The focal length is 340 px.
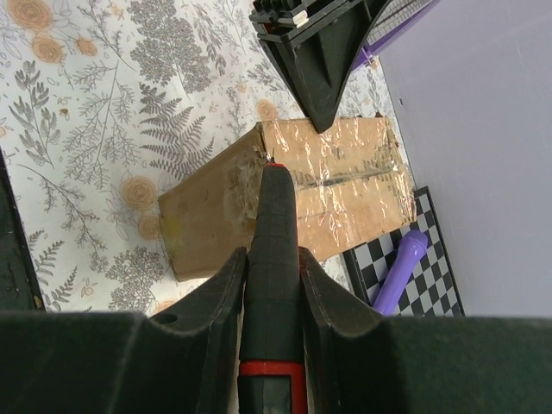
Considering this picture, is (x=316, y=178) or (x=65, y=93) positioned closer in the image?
(x=316, y=178)

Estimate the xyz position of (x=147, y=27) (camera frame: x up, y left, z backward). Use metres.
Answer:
(0.234, 0.164, -0.427)

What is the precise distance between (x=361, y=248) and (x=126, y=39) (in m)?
0.457

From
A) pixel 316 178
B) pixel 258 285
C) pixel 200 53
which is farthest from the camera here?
pixel 200 53

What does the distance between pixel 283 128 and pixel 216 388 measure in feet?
0.675

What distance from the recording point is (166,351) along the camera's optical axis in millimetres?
46

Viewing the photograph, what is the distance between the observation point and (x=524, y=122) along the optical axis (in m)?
0.611

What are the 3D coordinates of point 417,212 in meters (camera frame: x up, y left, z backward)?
(-0.004, -0.296, -0.706)

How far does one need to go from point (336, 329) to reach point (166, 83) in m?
0.438

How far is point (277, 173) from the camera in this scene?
0.172 meters

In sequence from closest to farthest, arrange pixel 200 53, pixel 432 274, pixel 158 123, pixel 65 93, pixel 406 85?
pixel 65 93
pixel 158 123
pixel 200 53
pixel 432 274
pixel 406 85

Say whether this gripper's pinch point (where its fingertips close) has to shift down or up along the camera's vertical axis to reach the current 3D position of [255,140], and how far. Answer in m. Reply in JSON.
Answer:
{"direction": "up", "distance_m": 0.069}

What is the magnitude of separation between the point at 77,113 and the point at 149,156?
85 mm

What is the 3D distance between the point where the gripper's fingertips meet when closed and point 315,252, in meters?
0.097

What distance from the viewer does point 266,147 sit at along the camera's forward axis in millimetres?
237

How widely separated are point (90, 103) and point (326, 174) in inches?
11.04

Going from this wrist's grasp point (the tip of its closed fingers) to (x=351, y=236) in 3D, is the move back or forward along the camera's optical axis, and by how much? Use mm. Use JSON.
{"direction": "forward", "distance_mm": 118}

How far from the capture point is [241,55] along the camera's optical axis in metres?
0.513

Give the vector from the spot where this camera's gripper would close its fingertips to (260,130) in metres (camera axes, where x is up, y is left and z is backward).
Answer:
(0.075, 0.010, -0.088)

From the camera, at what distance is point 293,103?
56.4cm

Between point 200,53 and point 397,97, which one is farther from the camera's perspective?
point 397,97

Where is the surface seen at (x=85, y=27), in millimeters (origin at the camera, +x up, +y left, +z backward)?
(209, 217, -381)

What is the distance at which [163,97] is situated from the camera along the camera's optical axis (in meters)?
0.424

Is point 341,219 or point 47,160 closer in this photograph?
point 341,219

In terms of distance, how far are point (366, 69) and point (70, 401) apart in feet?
2.565

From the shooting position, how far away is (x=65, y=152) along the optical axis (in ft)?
1.141

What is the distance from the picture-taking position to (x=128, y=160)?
38.5cm
